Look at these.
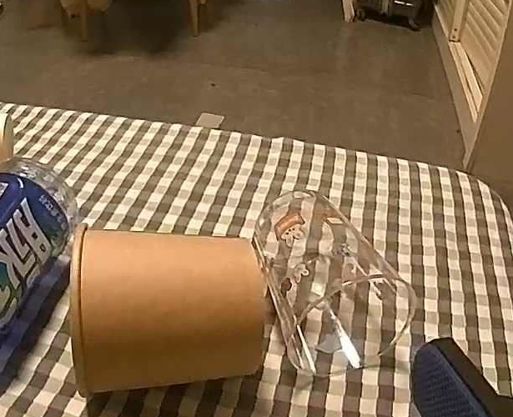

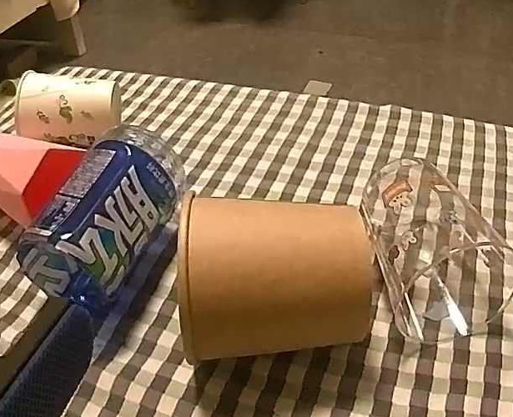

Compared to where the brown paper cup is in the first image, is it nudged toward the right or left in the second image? Right
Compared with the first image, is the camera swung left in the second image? Yes
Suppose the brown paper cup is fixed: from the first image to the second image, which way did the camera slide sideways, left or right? Left
